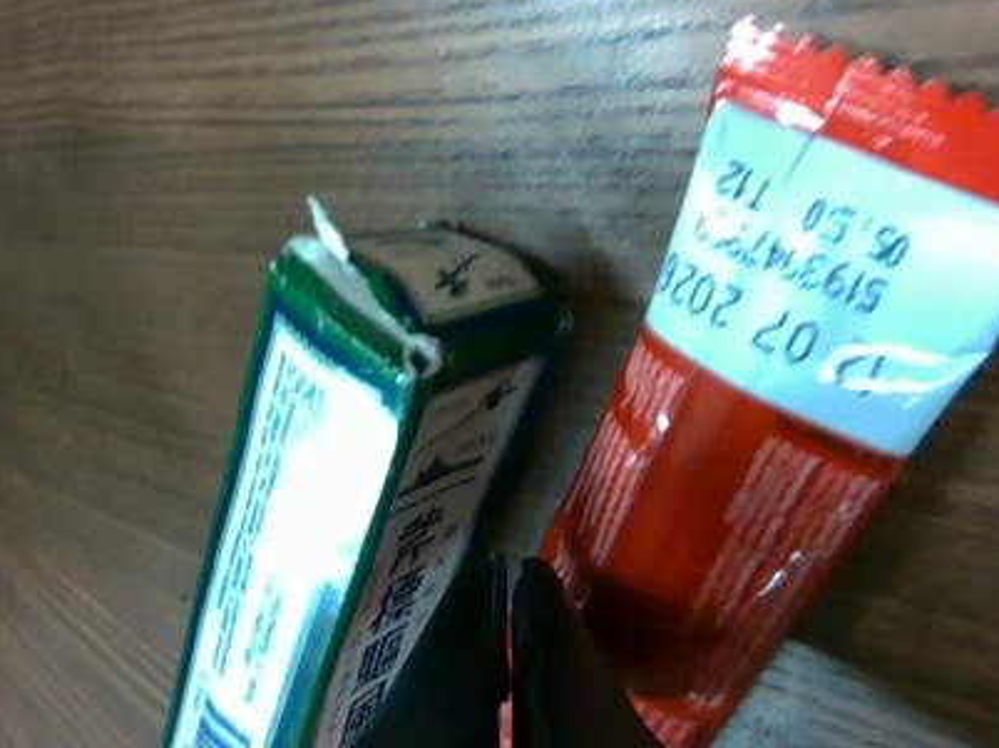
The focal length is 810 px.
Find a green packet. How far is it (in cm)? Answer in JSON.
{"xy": [411, 336], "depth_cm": 8.3}
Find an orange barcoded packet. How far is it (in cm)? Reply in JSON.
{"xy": [888, 209], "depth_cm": 7.1}
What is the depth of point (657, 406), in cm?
8.6
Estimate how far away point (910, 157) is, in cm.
7.0
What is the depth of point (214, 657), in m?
0.107
